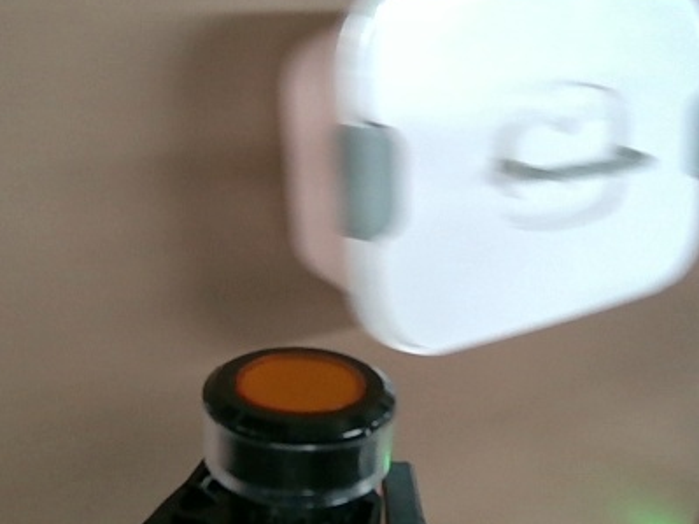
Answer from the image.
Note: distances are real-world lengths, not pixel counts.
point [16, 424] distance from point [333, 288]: 25.9 cm
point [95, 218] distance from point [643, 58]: 40.0 cm
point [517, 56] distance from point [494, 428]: 40.9 cm
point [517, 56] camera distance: 42.4 cm
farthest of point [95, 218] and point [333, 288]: point [333, 288]
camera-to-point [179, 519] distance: 13.0 cm
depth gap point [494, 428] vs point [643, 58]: 21.9 cm
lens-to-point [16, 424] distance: 46.5 cm
